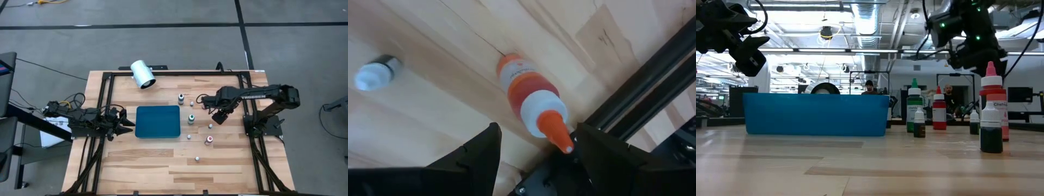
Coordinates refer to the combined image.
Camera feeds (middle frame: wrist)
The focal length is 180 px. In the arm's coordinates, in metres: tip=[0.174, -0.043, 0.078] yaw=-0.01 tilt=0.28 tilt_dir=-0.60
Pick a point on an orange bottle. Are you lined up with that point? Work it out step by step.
Orange bottle: at (533, 101)
Going straight down, the gripper lands at: (539, 128)
Offset right in the image ≈ -0.003 m
Offset up in the image ≈ 0.016 m
Image right, in the arm's axes = (cos(yaw), sin(yaw)) = (cos(-0.01), sin(-0.01)) = (1.000, -0.010)
Image up, in the arm's axes = (-sin(yaw), cos(yaw)) = (0.010, 1.000)
Move = offset right × image right + offset up × image up = -0.003 × (1.000, -0.010) + 0.016 × (0.010, 1.000) = (-0.003, 0.016) m
Goal = tip + move = (0.174, -0.043) + (-0.003, 0.016) = (0.171, -0.027) m
Distance to move = √((-0.003)² + 0.016²) = 0.016 m
Lined up (within 0.02 m)? 0.016 < 0.02, so yes
